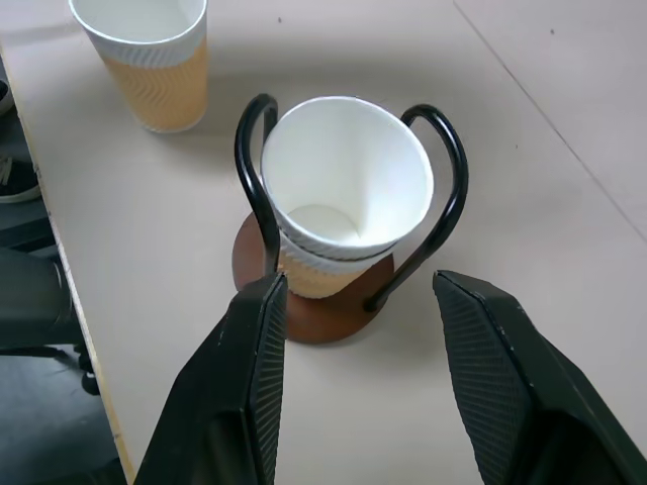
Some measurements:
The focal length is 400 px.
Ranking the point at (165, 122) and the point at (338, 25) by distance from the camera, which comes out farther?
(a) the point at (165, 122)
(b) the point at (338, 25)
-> b
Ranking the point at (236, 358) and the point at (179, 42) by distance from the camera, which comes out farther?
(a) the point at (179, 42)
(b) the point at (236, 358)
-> a
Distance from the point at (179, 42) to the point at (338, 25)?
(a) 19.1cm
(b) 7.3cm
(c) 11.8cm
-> a
